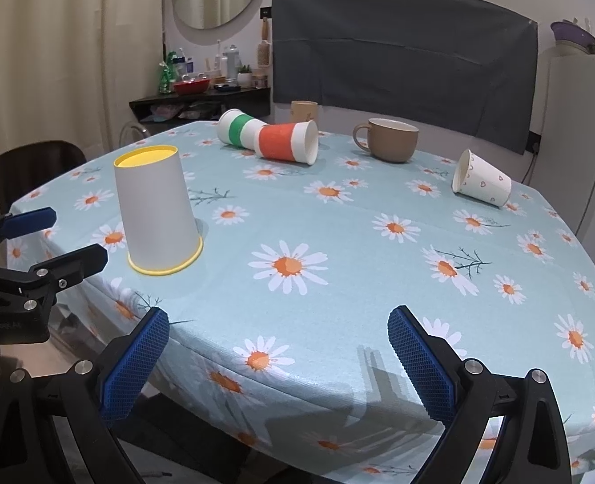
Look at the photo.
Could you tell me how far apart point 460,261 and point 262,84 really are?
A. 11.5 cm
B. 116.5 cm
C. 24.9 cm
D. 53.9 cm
B
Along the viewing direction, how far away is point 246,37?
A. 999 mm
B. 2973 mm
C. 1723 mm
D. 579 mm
A
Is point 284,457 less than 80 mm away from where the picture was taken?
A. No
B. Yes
A
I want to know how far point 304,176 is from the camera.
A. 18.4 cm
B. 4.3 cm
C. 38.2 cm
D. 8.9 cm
C
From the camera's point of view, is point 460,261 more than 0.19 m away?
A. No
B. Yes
B
